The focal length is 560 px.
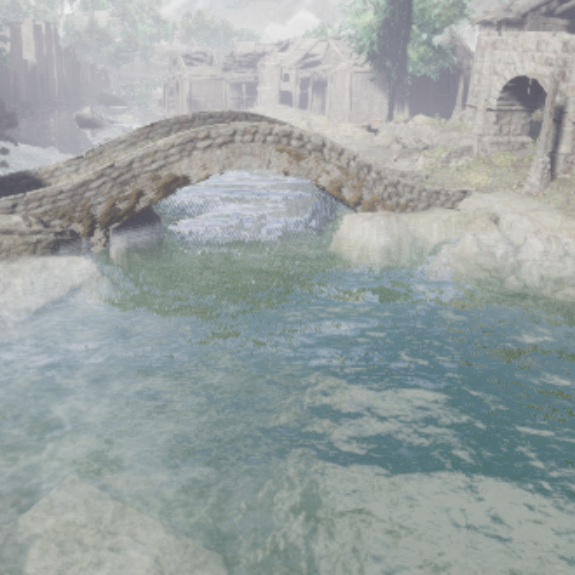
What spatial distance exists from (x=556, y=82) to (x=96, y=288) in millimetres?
19204

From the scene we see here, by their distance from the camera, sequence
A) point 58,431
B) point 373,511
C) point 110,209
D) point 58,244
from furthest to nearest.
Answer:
point 110,209, point 58,244, point 58,431, point 373,511

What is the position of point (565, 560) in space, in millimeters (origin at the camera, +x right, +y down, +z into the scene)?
(4255, 4062, 9041)

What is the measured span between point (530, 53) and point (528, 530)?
22.6m

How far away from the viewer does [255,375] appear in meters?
13.9

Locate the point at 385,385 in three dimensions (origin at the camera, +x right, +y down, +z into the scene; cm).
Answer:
(233, 220, 1346)

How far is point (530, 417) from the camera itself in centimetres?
1204

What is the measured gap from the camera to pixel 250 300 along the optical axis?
1764 centimetres

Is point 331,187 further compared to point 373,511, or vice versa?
point 331,187

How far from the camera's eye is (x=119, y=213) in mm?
18696

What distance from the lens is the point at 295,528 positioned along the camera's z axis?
32.0 ft

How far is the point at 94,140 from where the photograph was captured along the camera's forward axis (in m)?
48.0

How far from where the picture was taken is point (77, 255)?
16986 millimetres

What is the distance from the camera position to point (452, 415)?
12303 mm

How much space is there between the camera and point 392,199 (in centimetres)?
2233

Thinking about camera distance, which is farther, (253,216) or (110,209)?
(253,216)

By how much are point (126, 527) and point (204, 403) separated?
3.94 m

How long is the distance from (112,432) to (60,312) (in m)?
4.97

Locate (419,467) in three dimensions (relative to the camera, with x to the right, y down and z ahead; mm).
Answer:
(2489, 3277, 10974)

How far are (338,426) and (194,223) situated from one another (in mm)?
15255

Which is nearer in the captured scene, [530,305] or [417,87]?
[530,305]

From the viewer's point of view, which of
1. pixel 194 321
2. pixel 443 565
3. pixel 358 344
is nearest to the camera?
pixel 443 565

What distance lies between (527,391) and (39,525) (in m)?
9.81
